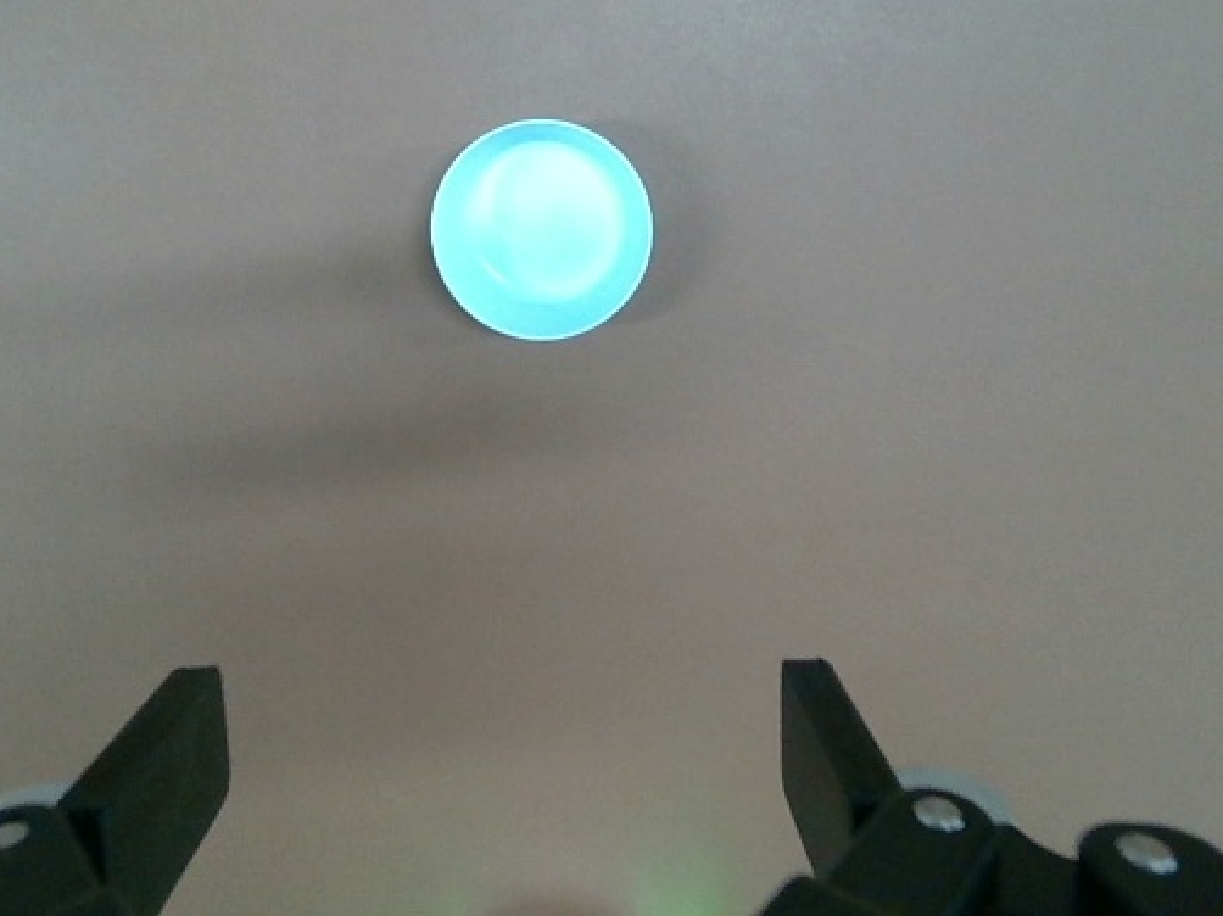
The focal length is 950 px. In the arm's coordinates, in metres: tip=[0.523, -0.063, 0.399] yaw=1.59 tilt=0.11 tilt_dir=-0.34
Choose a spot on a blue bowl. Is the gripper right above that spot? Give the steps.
Blue bowl: at (542, 215)
Spot straight below the gripper: (568, 285)
Gap right in the image ≈ -0.014 m
Gap up in the image ≈ 0.041 m
Image right, in the arm's axes = (cos(yaw), sin(yaw)) = (cos(1.59), sin(1.59)) = (-0.019, 1.000)
Image up, in the arm's axes = (-sin(yaw), cos(yaw)) = (-1.000, -0.019)
Move = gap right × image right + gap up × image up = -0.014 × (-0.019, 1.000) + 0.041 × (-1.000, -0.019) = (-0.041, -0.015) m
Goal = tip + move = (0.523, -0.063) + (-0.041, -0.015) = (0.482, -0.078) m
Length of the move = √((-0.041)² + (-0.015)²) = 0.044 m
Lined up (within 0.02 m)? 0.044 ≥ 0.02, so no
